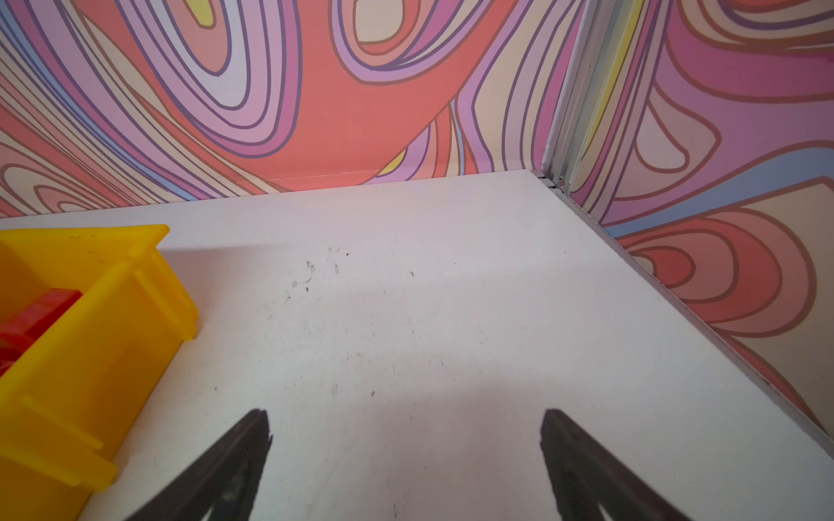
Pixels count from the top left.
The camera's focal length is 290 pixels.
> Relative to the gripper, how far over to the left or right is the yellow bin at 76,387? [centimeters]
Close to 16.1 cm to the left.
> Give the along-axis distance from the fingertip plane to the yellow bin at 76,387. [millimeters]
Roughly 43 mm.
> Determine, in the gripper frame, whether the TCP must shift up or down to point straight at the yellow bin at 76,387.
Go down.
